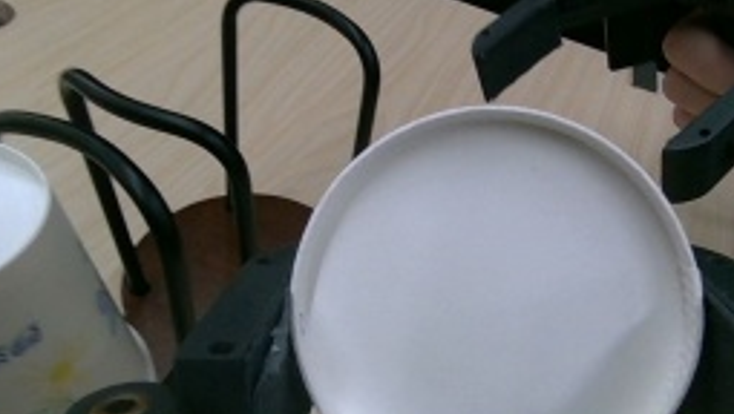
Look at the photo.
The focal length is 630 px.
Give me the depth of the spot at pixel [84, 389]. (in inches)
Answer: Its depth is about 6.5 in.
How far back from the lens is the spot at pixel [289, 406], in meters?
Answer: Approximately 0.083 m.
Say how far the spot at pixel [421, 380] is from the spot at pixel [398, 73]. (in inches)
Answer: Close to 15.3 in.
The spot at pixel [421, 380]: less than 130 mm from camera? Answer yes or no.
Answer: yes
